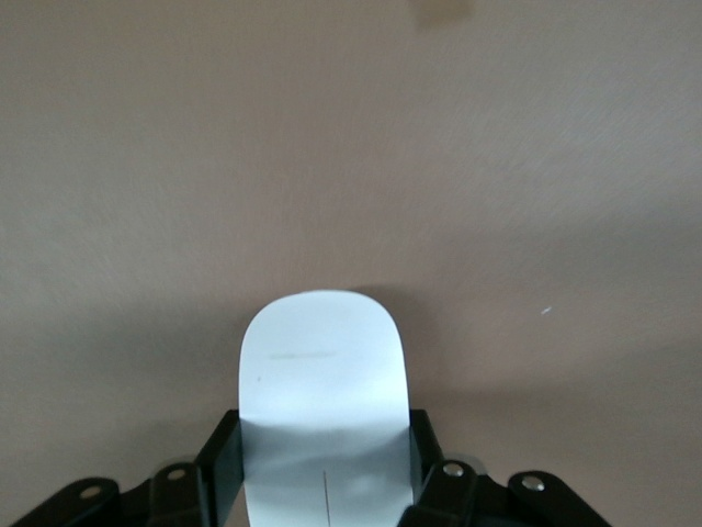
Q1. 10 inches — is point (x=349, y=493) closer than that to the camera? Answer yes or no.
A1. yes

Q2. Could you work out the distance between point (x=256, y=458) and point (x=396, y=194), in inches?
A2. 4.3 inches

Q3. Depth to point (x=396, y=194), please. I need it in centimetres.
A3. 17.1 centimetres

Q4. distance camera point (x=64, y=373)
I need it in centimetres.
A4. 18.2 centimetres

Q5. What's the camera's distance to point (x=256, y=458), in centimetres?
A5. 14.3 centimetres

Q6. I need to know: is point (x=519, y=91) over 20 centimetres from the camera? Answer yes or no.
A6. no

